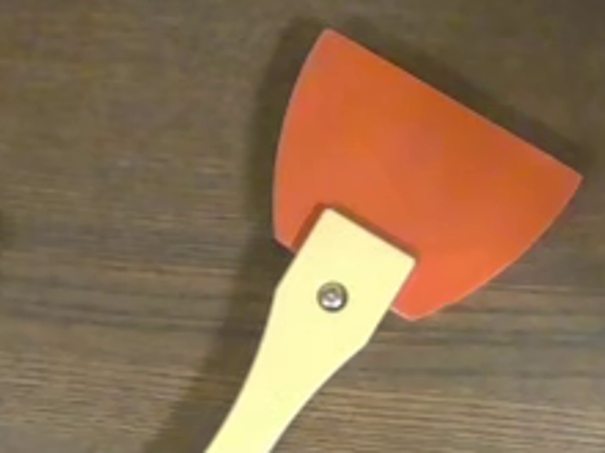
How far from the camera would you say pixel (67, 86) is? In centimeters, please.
I'd say 31.3 cm.
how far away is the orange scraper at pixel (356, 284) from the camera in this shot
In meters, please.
I'd estimate 0.286 m.
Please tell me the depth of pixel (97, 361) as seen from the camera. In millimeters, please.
The camera is 296 mm from pixel (97, 361).
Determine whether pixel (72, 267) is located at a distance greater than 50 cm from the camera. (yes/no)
No
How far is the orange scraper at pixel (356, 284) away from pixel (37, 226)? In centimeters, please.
11.1 cm
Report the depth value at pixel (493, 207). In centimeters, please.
It's about 29.3 cm away.
